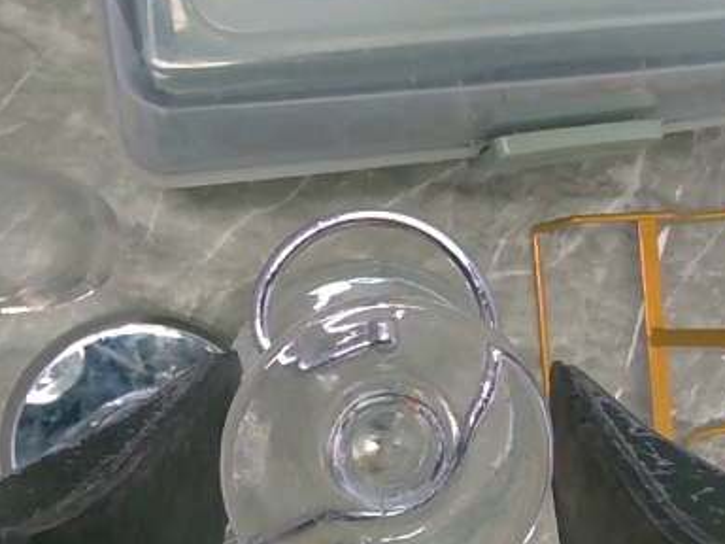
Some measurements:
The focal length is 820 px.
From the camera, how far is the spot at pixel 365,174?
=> 50.5 cm.
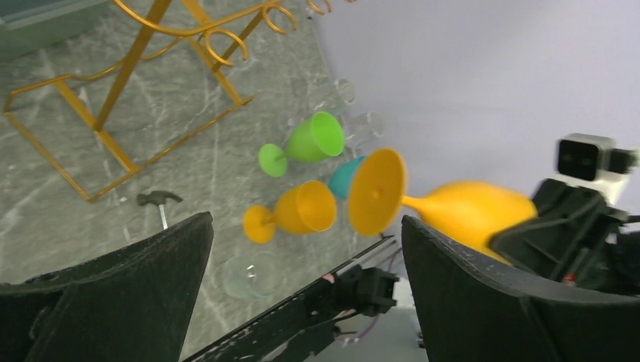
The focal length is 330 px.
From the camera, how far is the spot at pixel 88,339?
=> 7.1 cm.
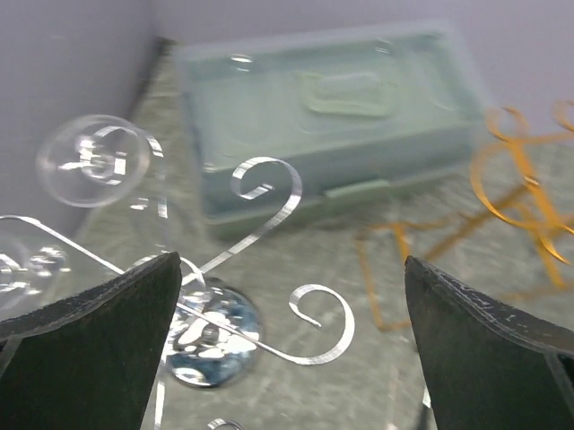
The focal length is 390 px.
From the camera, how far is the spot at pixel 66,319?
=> 8.6 cm.
